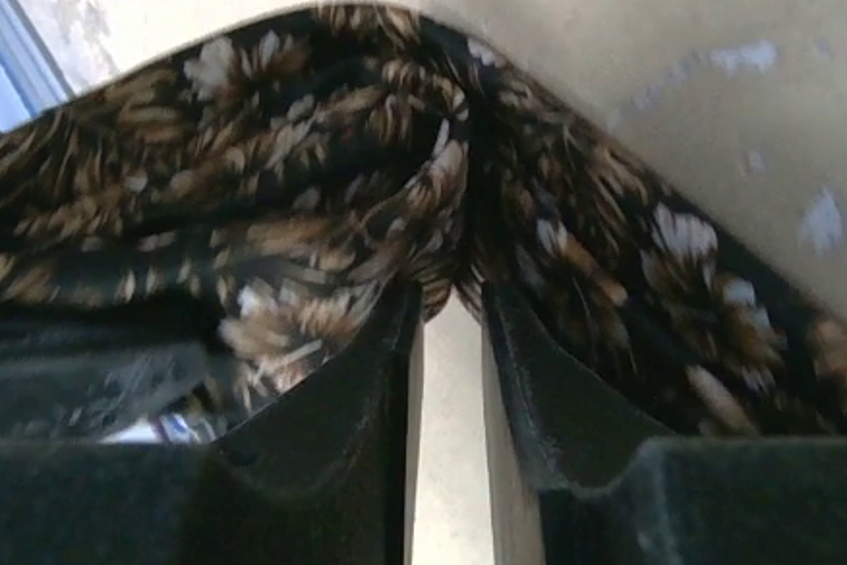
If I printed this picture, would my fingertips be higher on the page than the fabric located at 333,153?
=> no
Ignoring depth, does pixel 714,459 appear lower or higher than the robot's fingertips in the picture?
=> lower
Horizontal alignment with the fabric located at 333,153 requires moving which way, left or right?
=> left
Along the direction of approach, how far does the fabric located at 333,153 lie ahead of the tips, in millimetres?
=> 5
